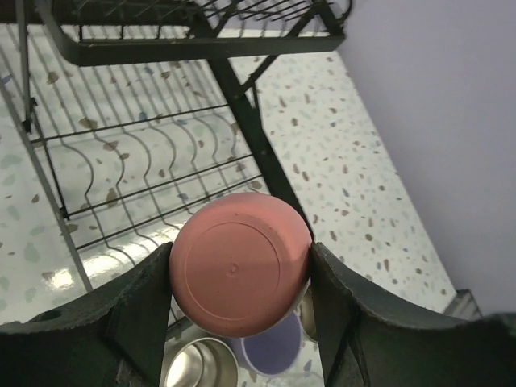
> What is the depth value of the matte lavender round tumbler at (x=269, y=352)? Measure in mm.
about 356 mm
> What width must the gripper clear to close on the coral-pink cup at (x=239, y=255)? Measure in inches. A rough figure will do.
about 2 in
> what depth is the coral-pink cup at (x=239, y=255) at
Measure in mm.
about 124 mm
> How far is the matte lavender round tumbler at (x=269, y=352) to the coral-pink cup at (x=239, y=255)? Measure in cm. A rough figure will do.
about 28 cm
